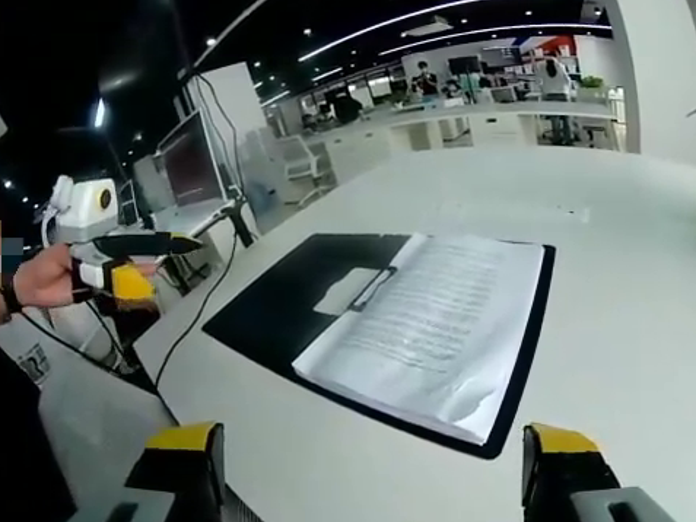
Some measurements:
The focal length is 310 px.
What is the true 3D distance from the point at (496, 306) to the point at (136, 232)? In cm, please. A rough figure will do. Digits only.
43
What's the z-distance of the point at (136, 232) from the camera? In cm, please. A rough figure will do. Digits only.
32
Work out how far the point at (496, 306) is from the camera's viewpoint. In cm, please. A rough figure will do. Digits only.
30
